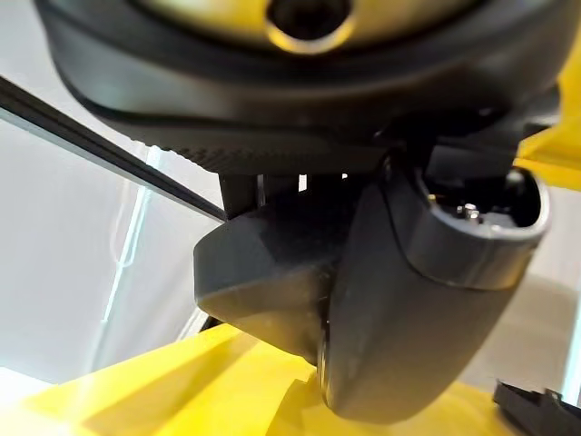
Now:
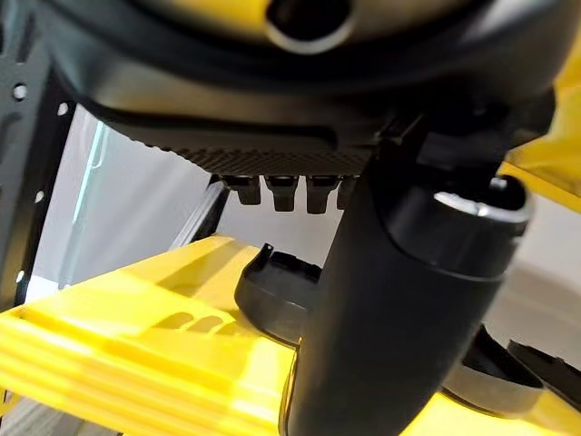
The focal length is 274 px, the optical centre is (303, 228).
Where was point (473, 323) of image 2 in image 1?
on the gripper
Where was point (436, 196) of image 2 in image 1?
moved
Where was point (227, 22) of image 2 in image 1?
on the gripper
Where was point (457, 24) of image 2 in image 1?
on the gripper
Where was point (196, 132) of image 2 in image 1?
on the gripper
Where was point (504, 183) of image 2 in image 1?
on the gripper
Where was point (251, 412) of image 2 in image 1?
out of view
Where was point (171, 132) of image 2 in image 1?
on the gripper
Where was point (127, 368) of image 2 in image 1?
out of view
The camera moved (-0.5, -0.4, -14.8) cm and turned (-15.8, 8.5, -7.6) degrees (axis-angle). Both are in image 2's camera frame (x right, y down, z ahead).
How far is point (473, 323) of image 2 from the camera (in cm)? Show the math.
Match in image 1: it moves with the camera, so can't triangulate
Depth by eye: about 6.8 cm
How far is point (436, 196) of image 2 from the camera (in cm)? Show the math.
Match in image 1: it moved, so can't triangulate
Depth by eye: about 6.1 cm
